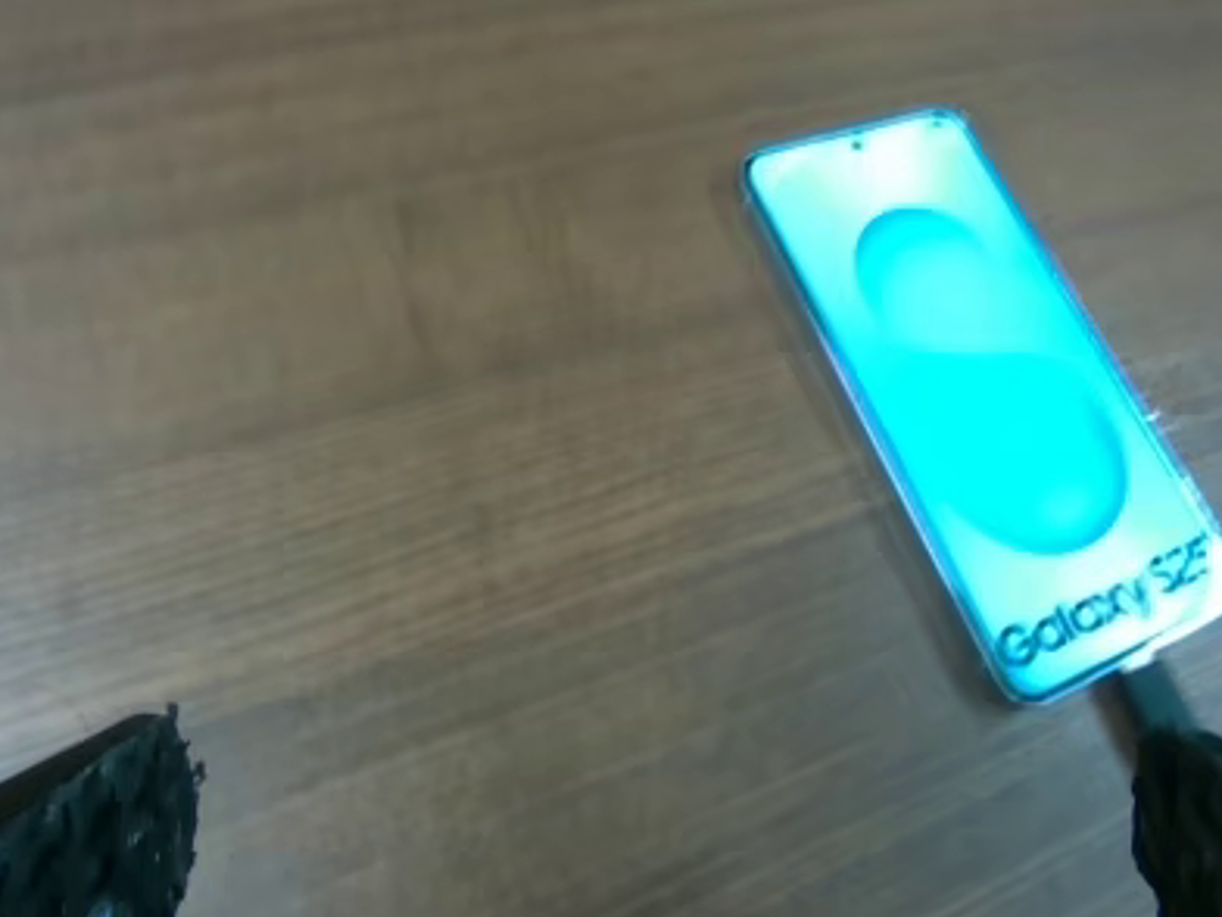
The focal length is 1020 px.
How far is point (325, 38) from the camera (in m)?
0.247
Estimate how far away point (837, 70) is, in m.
0.284
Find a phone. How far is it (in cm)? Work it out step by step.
Position in the image: (1067, 525)
Edge pixels: (857, 125), (1137, 661)
Apparent size = sqrt((1137 - 857)^2 + (661 - 125)^2) = 605 px
True size ≈ 14.8 cm
Distance = focal length * true size / apparent size = 1020 * 14.8 / 605 = 25.0 cm
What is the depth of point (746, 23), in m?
0.283
